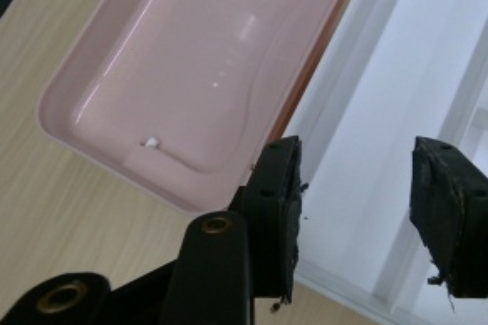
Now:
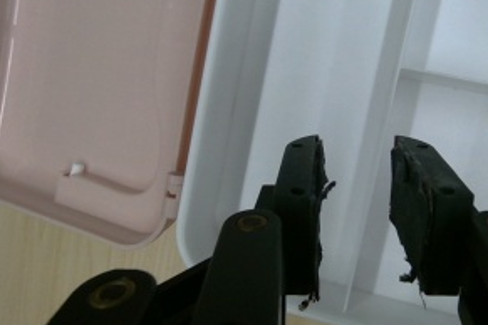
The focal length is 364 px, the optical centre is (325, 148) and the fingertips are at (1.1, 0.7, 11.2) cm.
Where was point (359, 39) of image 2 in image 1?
[439, 81]
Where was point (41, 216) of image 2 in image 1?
[118, 174]
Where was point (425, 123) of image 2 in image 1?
[483, 162]
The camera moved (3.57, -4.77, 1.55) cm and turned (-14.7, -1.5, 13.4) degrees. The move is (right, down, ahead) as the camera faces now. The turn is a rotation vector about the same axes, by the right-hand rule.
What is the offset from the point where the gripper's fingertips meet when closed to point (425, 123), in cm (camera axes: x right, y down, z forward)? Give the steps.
Match in image 1: (483, 162)
Lens distortion: small
Corrected for the turn = (483, 162) rotated by (14.7, 1.5, -13.4) degrees = (488, 27)
Disparity in y = 27 − 123 = -96 px
Pixels from centre = 27 − 148 = -121 px
Depth = (focal length × move down − pixels from centre × move ahead) ÷ disparity = (364 × (-4.77) − (-121) × 1.55) ÷ (-96) = (-1736.28 − (-187.55)) ÷ (-96) = -1548.73 ÷ (-96) = 16.1 cm
Right of the camera = (x − centre x) × depth ÷ focal length = (425 − 325) × 16.1 ÷ 364 = 4.4 cm
Down from the camera = (y − centre y) × depth ÷ focal length = (123 − 148) × 16.1 ÷ 364 = -1.1 cm
Offset = (right, down, depth) − fingertips = (4.4, -1.1, 16.1) − (1.1, 0.7, 11.2) = (3.3, -1.8, 4.9) cm
Would closing now pinch that exact spot? no
